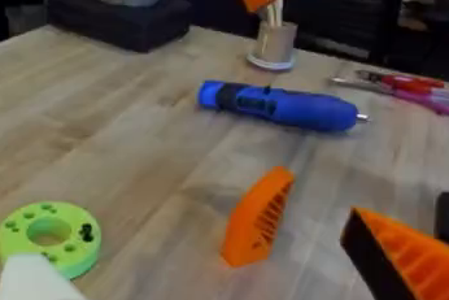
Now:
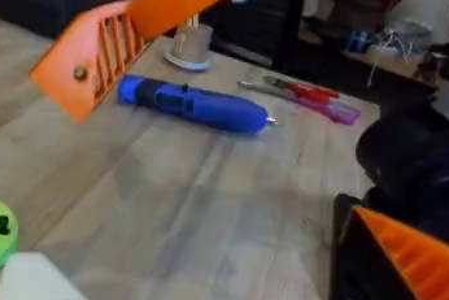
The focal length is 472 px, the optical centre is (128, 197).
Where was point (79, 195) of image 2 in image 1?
[160, 202]
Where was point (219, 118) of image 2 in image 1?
[305, 118]
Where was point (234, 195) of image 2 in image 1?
[321, 197]
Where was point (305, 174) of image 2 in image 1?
[403, 173]
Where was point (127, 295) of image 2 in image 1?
out of view
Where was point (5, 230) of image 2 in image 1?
[89, 237]
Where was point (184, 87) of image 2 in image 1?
[267, 89]
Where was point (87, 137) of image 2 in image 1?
[168, 144]
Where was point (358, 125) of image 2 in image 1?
out of view
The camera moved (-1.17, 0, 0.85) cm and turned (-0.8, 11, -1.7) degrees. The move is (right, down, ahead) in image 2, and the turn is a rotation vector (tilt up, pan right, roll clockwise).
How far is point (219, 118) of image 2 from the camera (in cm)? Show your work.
Same point in image 1: (305, 118)
Lens distortion: small
With the camera's turn undone = (305, 118) rotated by (0.8, -11, 1.7) degrees = (210, 119)
Parallax in x = 210 − 219 = -9 px, too small to triangulate
Depth ≈ 64.0 cm
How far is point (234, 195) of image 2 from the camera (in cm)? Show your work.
Same point in image 1: (321, 197)
Lens distortion: small
With the camera's turn undone = (321, 197) rotated by (0.8, -11, 1.7) degrees = (222, 195)
Parallax in x = 222 − 234 = -12 px
Pixels from centre = 222 − 128 = 94 px
Depth = (focal length × move right − pixels from centre × move ahead) ÷ parallax = (472 × (-1.17) − 94 × 0.85) ÷ (-12) = (-552.24 − 79.9) ÷ (-12) = -632.14 ÷ (-12) = 52.7 cm
